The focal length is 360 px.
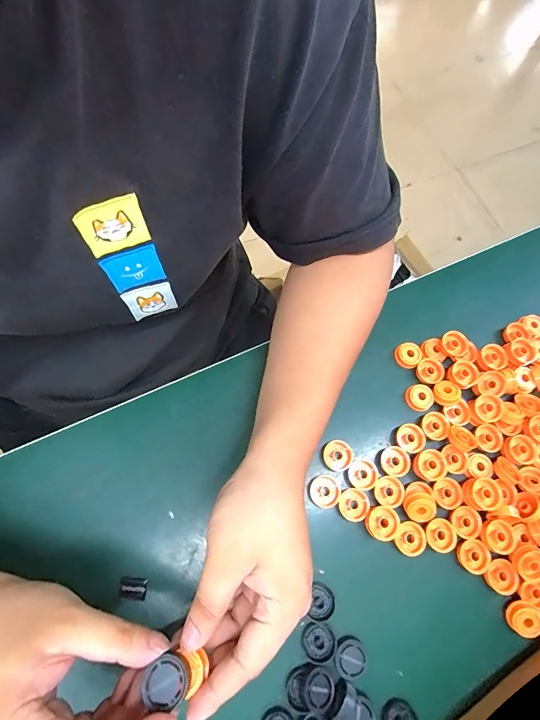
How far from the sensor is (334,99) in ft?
0.619

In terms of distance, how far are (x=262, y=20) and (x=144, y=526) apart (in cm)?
32.6

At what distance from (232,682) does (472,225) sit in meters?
1.629

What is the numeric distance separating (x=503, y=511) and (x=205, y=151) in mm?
341

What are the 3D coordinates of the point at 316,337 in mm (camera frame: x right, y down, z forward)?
(36, -17, 279)

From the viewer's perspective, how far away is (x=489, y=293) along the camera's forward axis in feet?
1.292

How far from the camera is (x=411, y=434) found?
0.324 m

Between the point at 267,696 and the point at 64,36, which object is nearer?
the point at 64,36

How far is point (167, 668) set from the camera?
0.654 ft

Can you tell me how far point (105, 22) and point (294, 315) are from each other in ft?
0.670

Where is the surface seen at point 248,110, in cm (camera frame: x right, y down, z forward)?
(-1.0, -11.7, 17.3)

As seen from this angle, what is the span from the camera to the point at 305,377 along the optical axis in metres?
0.265

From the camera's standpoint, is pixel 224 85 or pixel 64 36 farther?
pixel 224 85

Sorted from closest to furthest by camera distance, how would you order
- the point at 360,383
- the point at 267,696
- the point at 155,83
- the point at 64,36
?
the point at 64,36 → the point at 155,83 → the point at 267,696 → the point at 360,383

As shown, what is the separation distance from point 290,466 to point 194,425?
0.370 ft

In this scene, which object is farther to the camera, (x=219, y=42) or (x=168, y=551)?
(x=168, y=551)

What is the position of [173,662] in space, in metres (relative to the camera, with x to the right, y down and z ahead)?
(-0.054, 0.169, 0.201)

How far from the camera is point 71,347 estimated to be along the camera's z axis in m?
0.310

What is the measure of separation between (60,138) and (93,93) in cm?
2.4

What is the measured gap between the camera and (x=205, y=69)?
0.517 feet

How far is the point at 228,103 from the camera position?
0.170 m

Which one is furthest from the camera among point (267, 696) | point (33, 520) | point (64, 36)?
point (33, 520)

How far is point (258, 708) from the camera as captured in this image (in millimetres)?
259
